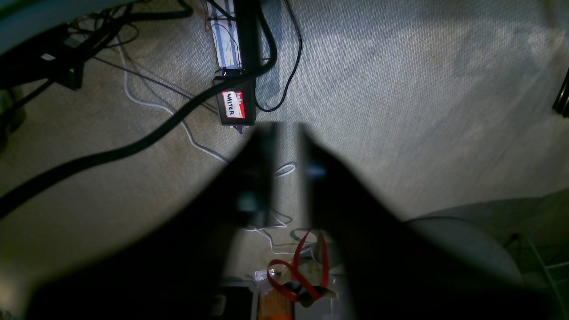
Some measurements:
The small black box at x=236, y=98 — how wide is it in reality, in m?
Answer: 0.10m
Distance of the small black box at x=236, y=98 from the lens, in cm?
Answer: 61cm
